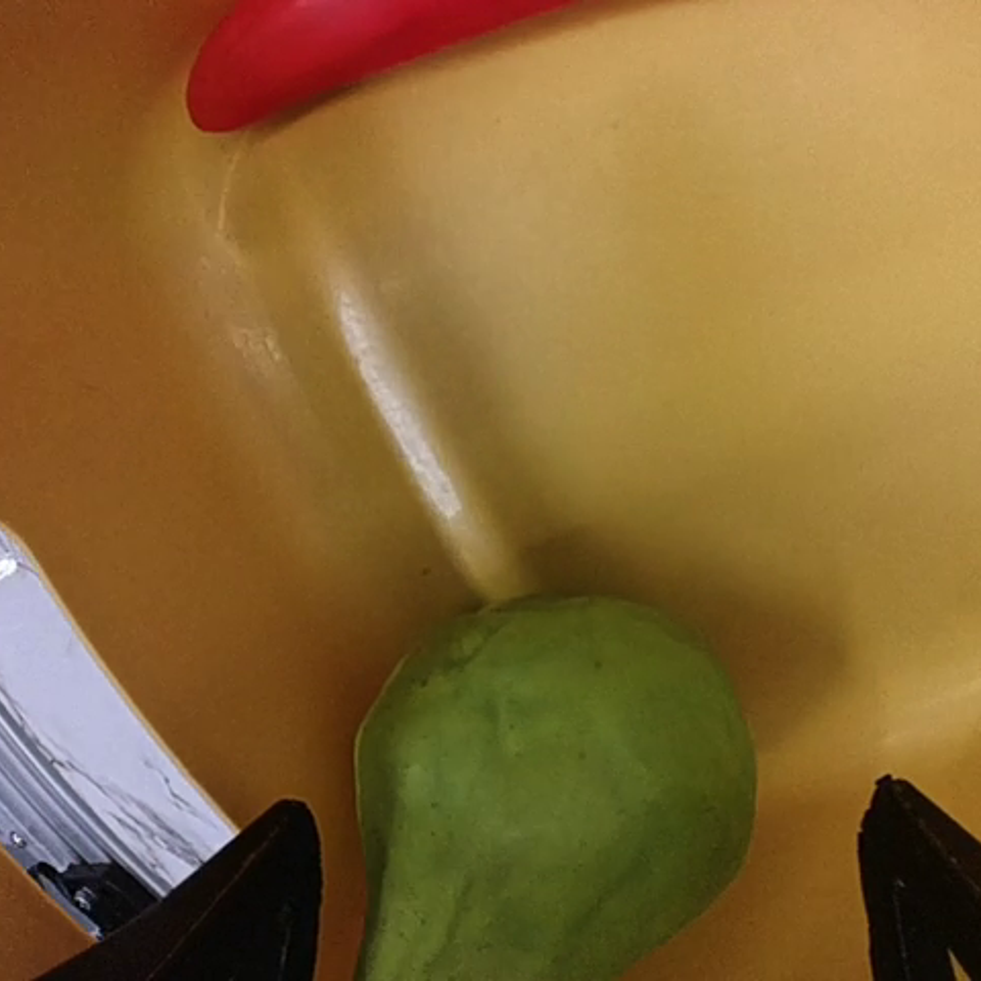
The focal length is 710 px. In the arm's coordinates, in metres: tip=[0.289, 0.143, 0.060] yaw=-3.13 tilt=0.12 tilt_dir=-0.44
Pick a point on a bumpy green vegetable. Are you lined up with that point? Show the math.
Bumpy green vegetable: at (556, 755)
Going straight down, the gripper lands at: (585, 841)
Error right in the picture: about -0.004 m
Error up in the picture: about 0.016 m
Picture right, in the arm's axes = (cos(yaw), sin(yaw)) = (cos(-3.13), sin(-3.13)) = (-1.000, -0.012)
Picture up, in the arm's axes = (-sin(yaw), cos(yaw)) = (0.012, -1.000)
Move = error right * picture right + error up * picture up = -0.004 * (-1.000, -0.012) + 0.016 * (0.012, -1.000) = (0.004, -0.016) m
Goal = tip + move = (0.289, 0.143) + (0.004, -0.016) = (0.293, 0.127) m
Distance to move = sqrt(0.004^2 + (-0.016)^2) = 0.016 m
Lined up (within 0.02 m)? 0.016 < 0.02, so yes
